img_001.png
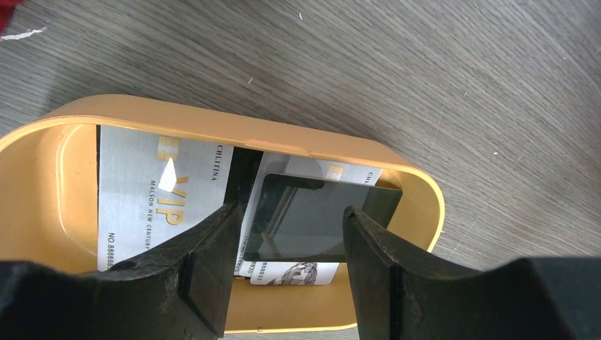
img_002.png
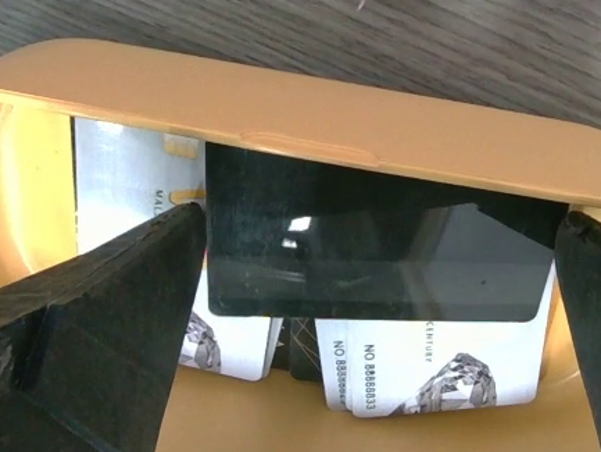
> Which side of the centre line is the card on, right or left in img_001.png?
Left.
